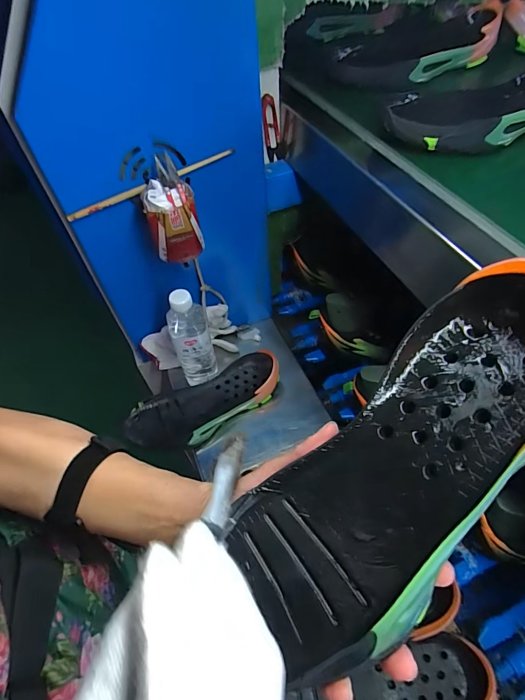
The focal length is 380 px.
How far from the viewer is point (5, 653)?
0.229m

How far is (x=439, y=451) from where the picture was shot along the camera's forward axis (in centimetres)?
21.0

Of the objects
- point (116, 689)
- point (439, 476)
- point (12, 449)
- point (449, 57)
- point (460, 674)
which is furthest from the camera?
point (449, 57)

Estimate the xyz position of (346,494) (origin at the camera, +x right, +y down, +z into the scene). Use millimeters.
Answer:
(51, 88, 232)

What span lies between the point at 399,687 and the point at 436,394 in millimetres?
408

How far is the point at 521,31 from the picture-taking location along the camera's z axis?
576 mm

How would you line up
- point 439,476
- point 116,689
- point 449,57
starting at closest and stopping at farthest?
point 116,689 → point 439,476 → point 449,57

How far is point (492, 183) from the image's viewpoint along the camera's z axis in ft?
1.504

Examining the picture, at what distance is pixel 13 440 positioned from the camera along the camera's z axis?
30.6 cm

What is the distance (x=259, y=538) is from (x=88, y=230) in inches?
18.73

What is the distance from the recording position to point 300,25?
0.644m

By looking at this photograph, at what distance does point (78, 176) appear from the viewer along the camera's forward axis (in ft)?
2.934

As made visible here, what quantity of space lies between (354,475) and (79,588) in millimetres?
250

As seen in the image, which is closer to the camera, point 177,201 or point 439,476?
point 439,476

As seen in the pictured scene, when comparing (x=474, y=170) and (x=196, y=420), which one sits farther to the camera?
(x=196, y=420)

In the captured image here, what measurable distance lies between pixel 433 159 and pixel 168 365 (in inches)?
20.99

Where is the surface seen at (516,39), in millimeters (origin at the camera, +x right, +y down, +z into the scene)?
(389, -475, 583)

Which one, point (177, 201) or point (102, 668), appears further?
point (177, 201)

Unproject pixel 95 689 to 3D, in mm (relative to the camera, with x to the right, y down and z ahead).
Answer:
(-66, 135, 152)

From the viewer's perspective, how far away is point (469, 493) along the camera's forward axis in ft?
0.631

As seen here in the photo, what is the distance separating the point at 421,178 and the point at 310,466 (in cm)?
38.4

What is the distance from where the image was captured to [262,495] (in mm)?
255

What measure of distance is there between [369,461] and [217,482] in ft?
0.300
